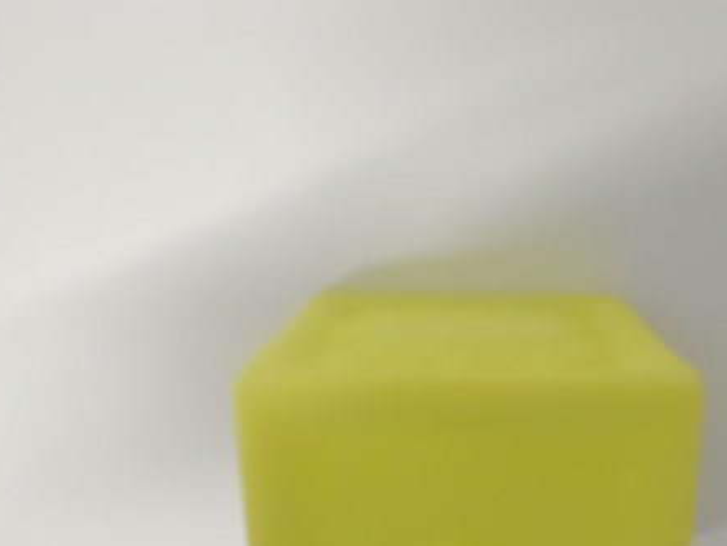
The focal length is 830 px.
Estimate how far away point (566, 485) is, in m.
0.09
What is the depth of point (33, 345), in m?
0.15
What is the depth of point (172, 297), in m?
0.14
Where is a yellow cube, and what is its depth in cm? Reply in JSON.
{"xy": [470, 462], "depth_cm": 9.4}
